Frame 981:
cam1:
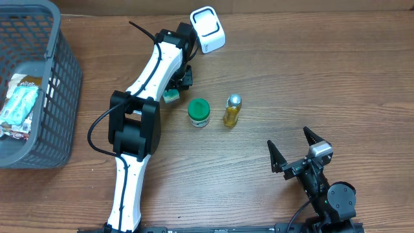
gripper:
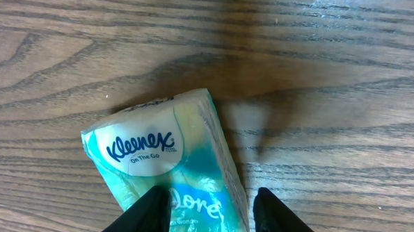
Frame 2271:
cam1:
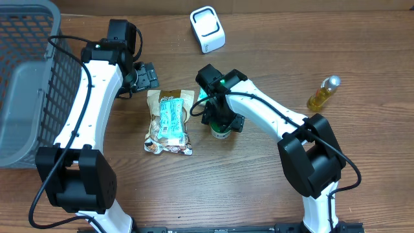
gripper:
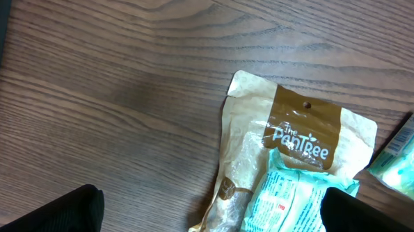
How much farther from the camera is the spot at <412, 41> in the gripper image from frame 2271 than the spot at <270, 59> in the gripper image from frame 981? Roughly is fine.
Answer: 5 in.
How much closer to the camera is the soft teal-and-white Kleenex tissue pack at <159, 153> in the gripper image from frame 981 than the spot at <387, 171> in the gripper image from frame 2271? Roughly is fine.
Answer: 5 in.
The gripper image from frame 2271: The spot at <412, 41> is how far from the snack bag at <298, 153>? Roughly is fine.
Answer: Approximately 6 in.
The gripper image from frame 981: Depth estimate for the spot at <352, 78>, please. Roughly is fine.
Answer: Approximately 3 in.
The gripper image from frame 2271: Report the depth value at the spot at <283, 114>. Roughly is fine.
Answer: Approximately 8 in.
